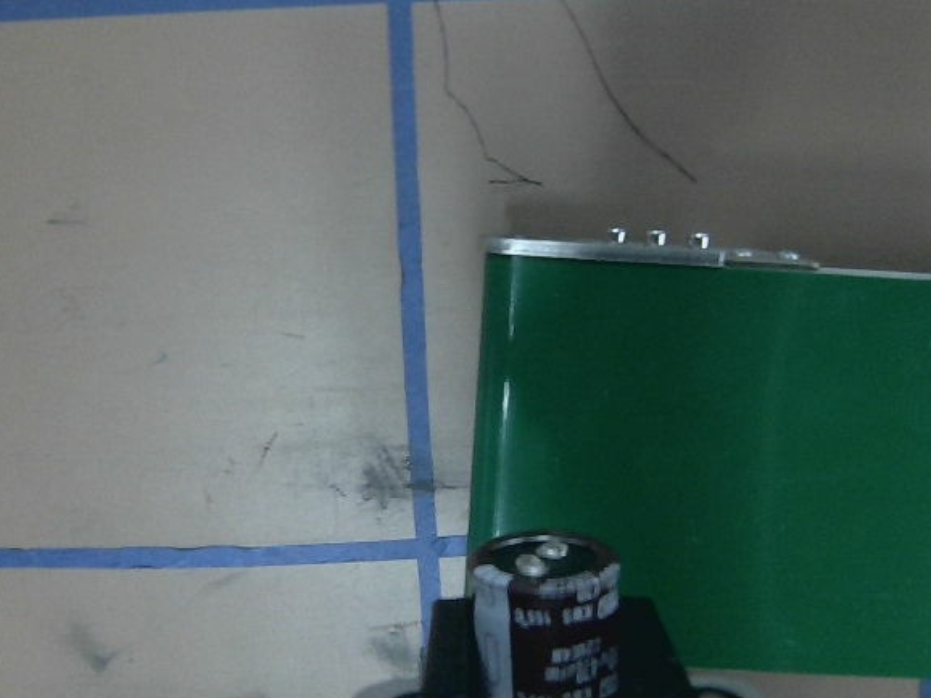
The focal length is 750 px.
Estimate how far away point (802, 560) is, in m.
0.271
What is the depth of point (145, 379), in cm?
33.4
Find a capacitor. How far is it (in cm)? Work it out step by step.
Position in the image: (545, 587)
Edges: (479, 648), (619, 645)
Size in the image = √((619 - 479)² + (648 - 645)²) = 140 px
Physical size ≈ 2.7 cm
Depth = focal length · physical size / size in the image = 750 · 2.7 / 140 = 14.5 cm
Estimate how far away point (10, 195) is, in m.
0.318
